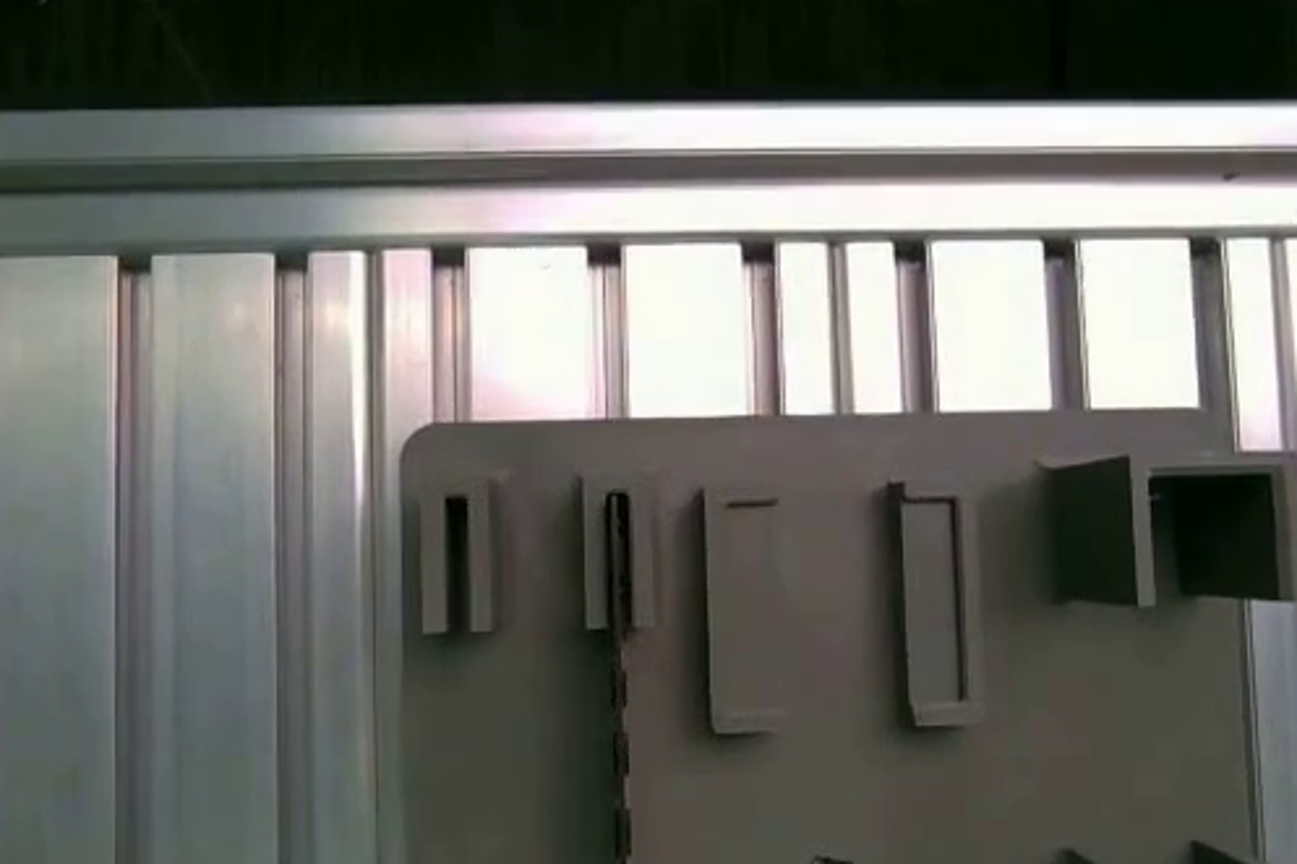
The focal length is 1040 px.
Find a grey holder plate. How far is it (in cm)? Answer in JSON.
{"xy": [878, 679], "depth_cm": 25.4}
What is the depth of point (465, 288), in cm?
26.3
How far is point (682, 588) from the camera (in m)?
0.252
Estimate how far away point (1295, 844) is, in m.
0.262
